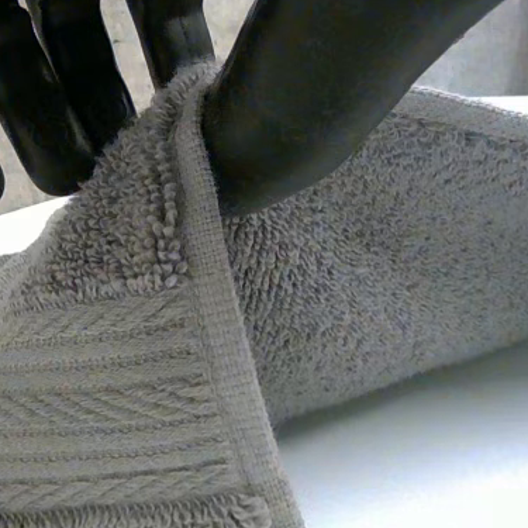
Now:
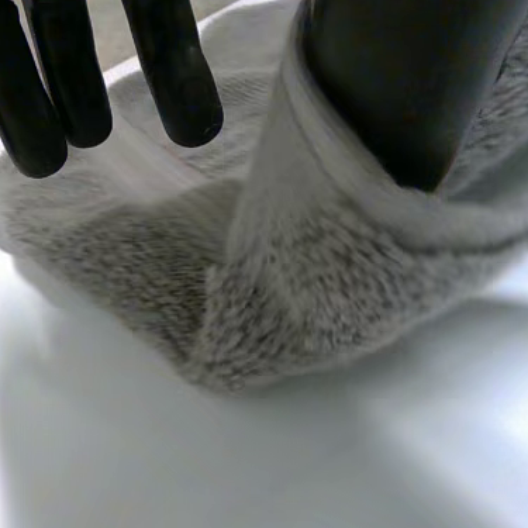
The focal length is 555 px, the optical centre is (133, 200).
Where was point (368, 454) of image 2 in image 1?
out of view
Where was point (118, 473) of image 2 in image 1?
out of view
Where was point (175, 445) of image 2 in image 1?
out of view
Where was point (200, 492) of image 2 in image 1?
out of view
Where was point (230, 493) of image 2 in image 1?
out of view
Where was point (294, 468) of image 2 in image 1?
out of view
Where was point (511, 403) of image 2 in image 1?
out of view
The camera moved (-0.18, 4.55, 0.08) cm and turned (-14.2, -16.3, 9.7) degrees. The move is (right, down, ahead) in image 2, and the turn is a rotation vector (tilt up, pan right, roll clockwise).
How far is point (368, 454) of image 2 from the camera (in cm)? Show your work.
In image 1: out of view, so can't triangulate
Depth: about 15.6 cm
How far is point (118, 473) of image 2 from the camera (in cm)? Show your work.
In image 1: out of view, so can't triangulate
Depth: about 18.2 cm
